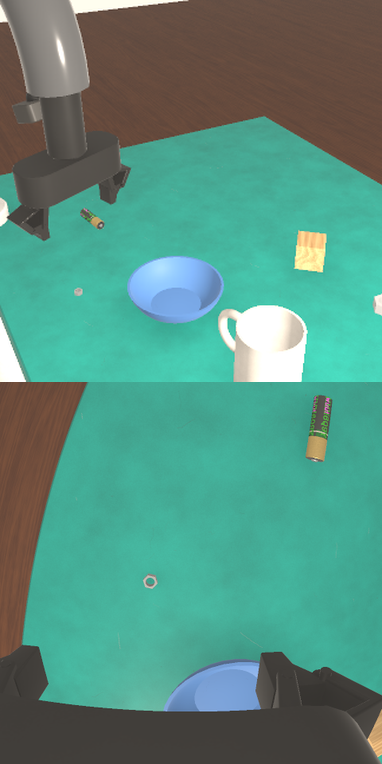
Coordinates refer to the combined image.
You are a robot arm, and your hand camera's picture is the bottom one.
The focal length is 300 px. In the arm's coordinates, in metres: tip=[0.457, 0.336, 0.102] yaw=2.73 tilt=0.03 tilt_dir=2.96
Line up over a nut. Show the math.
Nut: at (150, 585)
Going straight down, the gripper lands at: (161, 584)
Gap right in the image ≈ -0.008 m
Gap up in the image ≈ 0.000 m
Image right, in the arm's axes = (cos(yaw), sin(yaw)) = (cos(2.73), sin(2.73)) = (-0.916, 0.400)
Image up, in the arm's axes = (-sin(yaw), cos(yaw)) = (-0.400, -0.916)
Move = gap right × image right + gap up × image up = -0.008 × (-0.916, 0.400) + 0.000 × (-0.400, -0.916) = (0.007, -0.003) m
New position = tip + move = (0.457, 0.336) + (0.007, -0.003) = (0.464, 0.333) m
Length of the move = √(0.007² + (-0.003)²) = 0.008 m
Lined up already (within 0.02 m)? 0.008 < 0.02, so yes
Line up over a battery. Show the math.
Battery: at (319, 428)
Going straight down, the gripper lands at: (161, 584)
Gap right in the image ≈ 0.113 m
Gap up in the image ≈ 0.121 m
Image right, in the arm's axes = (cos(yaw), sin(yaw)) = (cos(2.73), sin(2.73)) = (-0.916, 0.400)
Image up, in the arm's axes = (-sin(yaw), cos(yaw)) = (-0.400, -0.916)
Move = gap right × image right + gap up × image up = 0.113 × (-0.916, 0.400) + 0.121 × (-0.400, -0.916) = (-0.152, -0.066) m
New position = tip + move = (0.457, 0.336) + (-0.152, -0.066) = (0.305, 0.270) m
Length of the move = √((-0.152)² + (-0.066)²) = 0.166 m
Lined up already (within 0.02 m)? 0.166 ≥ 0.02, so no
